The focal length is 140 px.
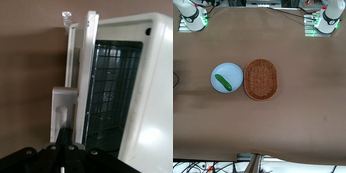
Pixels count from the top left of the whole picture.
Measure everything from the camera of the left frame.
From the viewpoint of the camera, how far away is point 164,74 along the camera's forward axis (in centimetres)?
16.8

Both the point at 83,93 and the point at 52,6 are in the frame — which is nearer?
the point at 83,93

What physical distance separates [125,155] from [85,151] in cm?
9.4

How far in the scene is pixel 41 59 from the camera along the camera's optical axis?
0.923 feet

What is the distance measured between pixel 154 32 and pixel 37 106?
0.262 meters

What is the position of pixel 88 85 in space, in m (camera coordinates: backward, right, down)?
(-0.135, 0.001, -0.001)

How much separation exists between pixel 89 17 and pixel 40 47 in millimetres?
182

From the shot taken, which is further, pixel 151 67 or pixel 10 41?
pixel 10 41

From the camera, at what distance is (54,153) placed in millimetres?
99

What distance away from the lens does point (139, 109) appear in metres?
0.162

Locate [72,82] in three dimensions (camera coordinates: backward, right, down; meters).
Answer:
(-0.260, -0.026, -0.008)

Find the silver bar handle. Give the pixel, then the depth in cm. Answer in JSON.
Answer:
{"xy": [64, 104], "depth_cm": 15.4}

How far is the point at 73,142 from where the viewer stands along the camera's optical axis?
0.135 metres

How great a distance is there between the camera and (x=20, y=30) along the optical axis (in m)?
0.244

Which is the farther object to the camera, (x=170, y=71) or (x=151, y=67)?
(x=170, y=71)

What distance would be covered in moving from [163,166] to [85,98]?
0.786 ft

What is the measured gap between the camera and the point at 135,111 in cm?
16.3

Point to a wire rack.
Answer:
(114, 90)

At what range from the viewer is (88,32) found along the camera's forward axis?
0.123 m
